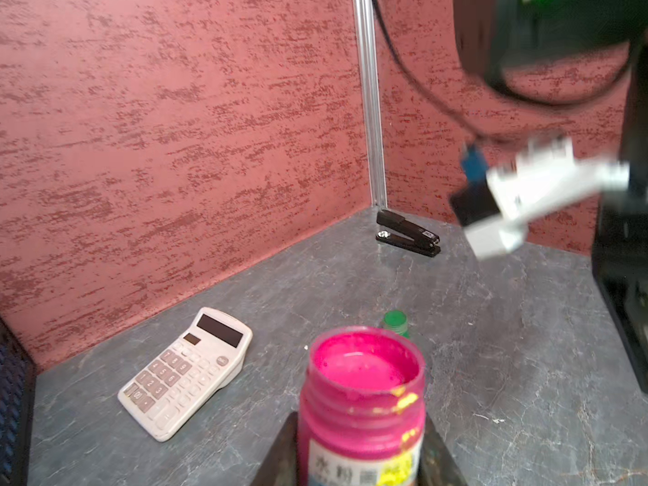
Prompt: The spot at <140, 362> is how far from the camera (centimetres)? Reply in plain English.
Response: Seen from the camera, the spot at <140, 362> lies at a depth of 47.5 cm.

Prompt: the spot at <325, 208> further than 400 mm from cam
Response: Yes.

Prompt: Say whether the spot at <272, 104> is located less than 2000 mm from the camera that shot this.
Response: Yes.

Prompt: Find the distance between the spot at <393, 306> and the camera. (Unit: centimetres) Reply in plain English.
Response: The depth of the spot at <393, 306> is 47.9 cm.

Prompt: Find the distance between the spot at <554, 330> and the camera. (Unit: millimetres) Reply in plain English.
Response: The z-distance from the camera to the spot at <554, 330> is 377 mm.

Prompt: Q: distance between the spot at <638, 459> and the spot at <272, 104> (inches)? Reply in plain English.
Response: From the spot at <638, 459> to the spot at <272, 104> it is 28.5 in.

